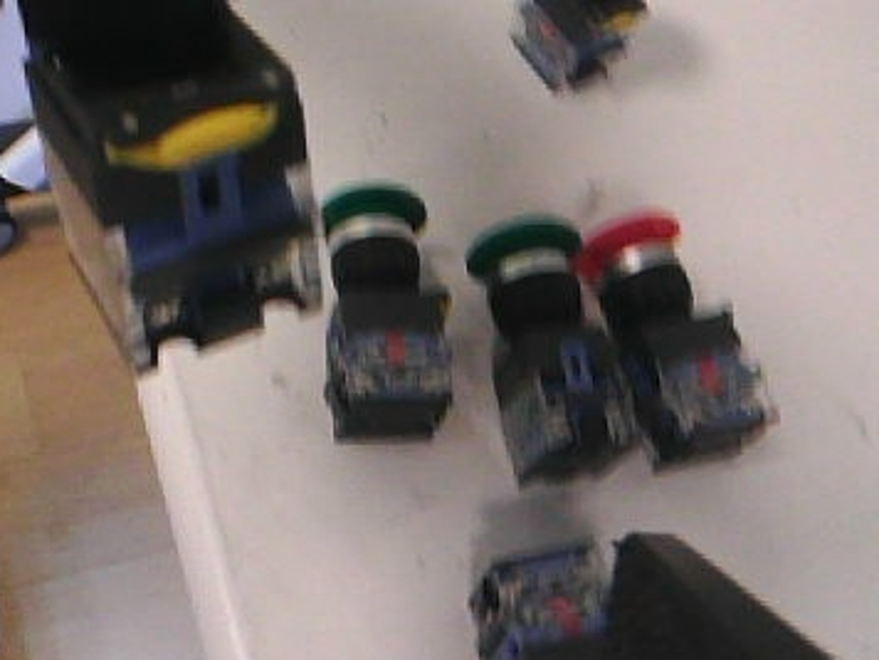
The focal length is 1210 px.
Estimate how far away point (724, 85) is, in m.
0.503
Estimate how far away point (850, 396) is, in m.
0.431
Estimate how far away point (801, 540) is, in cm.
39.9
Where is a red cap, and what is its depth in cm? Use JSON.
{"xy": [655, 226], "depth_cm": 41.7}
